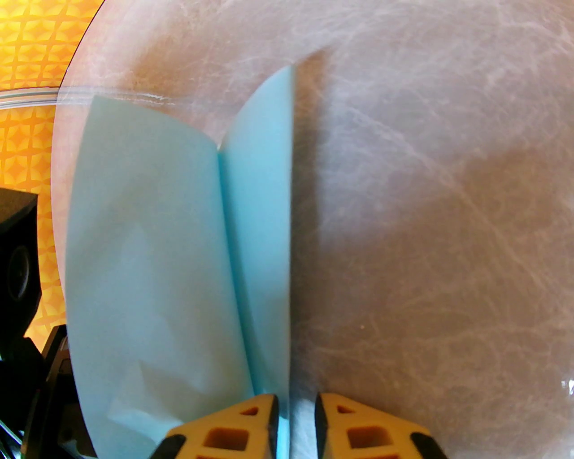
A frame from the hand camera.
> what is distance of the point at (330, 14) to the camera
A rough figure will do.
7 cm
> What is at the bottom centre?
It is a pair of orange and black gripper fingers.
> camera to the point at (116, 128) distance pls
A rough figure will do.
7 cm
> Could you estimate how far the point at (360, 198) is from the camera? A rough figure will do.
7 cm
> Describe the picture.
A folded light blue sheet stands near a gripper on a mottled grey-brown surface, with a yellow patterned area at the left.
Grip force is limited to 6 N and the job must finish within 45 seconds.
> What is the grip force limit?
The grip force limit is 6 N.
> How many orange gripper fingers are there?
There are two orange gripper fingers.
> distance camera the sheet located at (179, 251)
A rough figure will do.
8 cm
